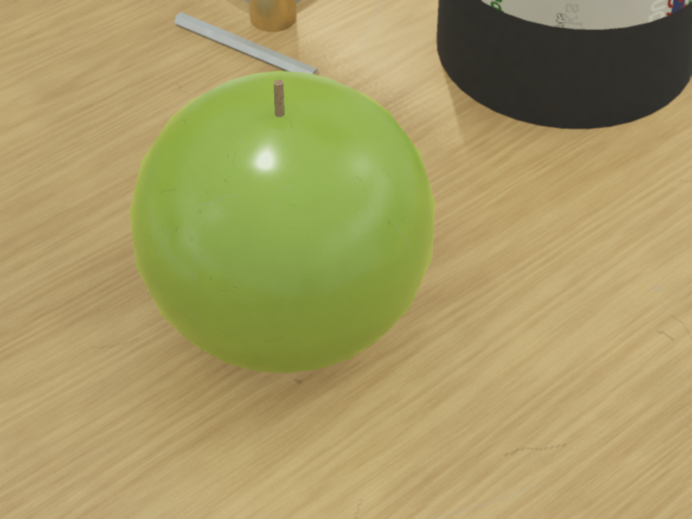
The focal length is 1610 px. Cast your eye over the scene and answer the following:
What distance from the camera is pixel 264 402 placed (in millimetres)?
439

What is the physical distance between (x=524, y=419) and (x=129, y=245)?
0.131 meters

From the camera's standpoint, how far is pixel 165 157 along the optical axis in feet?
1.350

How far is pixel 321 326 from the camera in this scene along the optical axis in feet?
1.331

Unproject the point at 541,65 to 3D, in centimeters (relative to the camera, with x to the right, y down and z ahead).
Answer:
(6.1, -6.1, 50.4)

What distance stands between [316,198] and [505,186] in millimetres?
119

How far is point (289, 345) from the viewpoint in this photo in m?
0.409

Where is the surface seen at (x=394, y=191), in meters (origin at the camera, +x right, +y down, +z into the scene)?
(0.012, -0.017, 0.407)

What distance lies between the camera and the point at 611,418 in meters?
0.435

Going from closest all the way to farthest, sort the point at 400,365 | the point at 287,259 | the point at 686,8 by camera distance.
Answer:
the point at 287,259 → the point at 400,365 → the point at 686,8

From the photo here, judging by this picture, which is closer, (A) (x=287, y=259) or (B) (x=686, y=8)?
(A) (x=287, y=259)

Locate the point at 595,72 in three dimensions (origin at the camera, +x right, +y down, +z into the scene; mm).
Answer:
(78, -58, 503)

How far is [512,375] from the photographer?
0.446m

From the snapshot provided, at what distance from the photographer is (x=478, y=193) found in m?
0.498

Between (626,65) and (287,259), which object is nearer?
(287,259)

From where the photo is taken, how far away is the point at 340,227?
15.63 inches

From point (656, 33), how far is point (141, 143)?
0.165 m

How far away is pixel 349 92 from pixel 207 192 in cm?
5.1

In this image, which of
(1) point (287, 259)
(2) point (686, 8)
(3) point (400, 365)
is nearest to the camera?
(1) point (287, 259)

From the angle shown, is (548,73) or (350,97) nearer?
(350,97)

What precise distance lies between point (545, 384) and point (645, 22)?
12.3cm

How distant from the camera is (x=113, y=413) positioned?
17.16 inches

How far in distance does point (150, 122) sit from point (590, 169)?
0.464 ft
